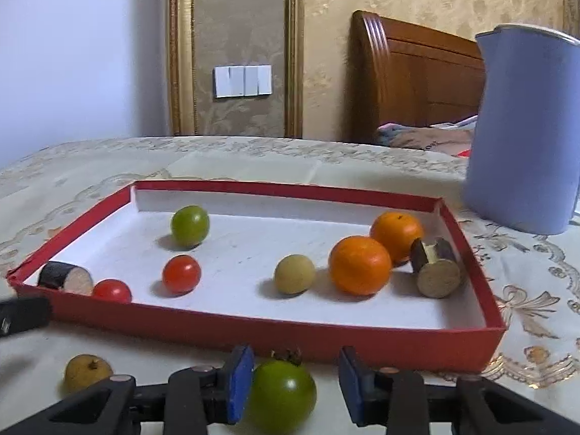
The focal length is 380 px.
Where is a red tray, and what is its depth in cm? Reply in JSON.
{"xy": [261, 222], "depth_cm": 35.7}
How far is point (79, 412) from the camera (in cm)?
7.2
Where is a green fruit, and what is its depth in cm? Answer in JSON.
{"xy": [190, 222], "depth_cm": 30.4}
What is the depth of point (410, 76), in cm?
120.1
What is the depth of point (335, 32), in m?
1.09
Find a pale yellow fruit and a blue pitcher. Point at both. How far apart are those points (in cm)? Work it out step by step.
Pale yellow fruit: pixel (295, 272), depth: about 25.0 cm
Blue pitcher: pixel (530, 165), depth: about 34.2 cm
Gap across the image: about 27.7 cm
Depth gap = 34.2 - 25.0 = 9.2 cm
Total distance = sqrt(gap across the image^2 + depth gap^2) = sqrt(27.7^2 + 9.2^2) = 29.2 cm
